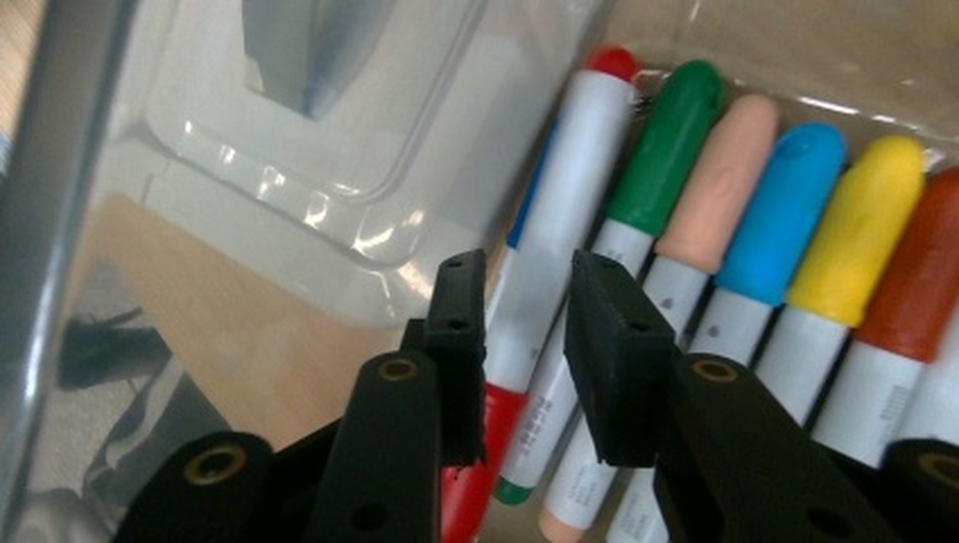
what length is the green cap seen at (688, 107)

around 0.046 metres

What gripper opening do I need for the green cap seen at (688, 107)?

around 0.015 metres

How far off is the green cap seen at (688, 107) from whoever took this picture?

around 0.127 metres

